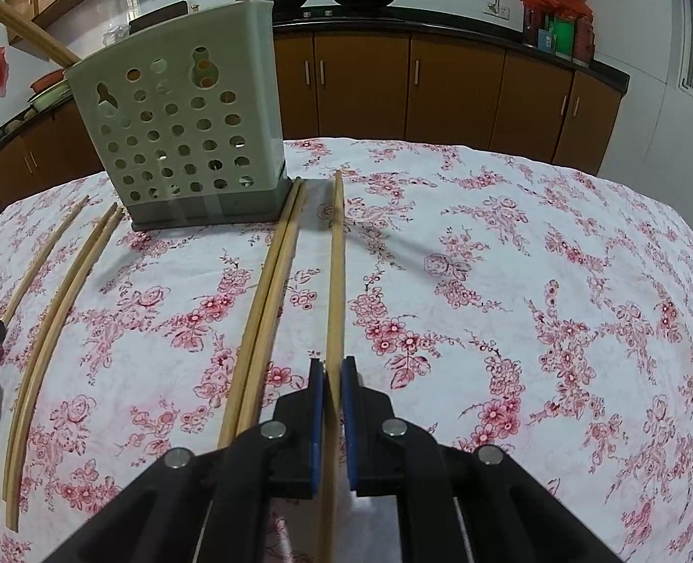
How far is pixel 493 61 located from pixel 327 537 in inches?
59.43

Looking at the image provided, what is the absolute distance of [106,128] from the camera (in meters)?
0.139

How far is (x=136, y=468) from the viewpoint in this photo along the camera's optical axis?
95 millimetres

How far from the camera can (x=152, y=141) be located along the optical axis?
0.154 metres

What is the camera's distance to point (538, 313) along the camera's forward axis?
6.14 inches

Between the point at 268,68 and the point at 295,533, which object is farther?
the point at 268,68

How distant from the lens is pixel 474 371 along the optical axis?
0.435 feet

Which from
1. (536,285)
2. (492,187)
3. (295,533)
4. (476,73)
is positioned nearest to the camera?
(295,533)

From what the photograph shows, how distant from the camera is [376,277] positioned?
17.3 centimetres

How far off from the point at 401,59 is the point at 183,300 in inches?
51.21

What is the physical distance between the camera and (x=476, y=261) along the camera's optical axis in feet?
0.602

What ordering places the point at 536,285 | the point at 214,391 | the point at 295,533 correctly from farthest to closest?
the point at 536,285
the point at 214,391
the point at 295,533

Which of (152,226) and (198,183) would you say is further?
(152,226)

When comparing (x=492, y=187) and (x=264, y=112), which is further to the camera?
(x=492, y=187)

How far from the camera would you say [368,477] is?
62 millimetres

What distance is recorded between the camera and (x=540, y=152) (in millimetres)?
1263

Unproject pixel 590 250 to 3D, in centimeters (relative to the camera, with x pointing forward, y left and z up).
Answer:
(20.0, -20.4, 2.8)

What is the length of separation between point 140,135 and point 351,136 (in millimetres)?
1286

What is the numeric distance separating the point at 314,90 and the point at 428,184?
1.166 metres

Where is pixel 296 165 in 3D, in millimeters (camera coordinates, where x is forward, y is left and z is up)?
(261, 44, 104)

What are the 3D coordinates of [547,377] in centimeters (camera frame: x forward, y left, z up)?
(12.8, -10.2, -4.7)

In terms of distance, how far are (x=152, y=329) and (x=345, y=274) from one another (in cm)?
11.3
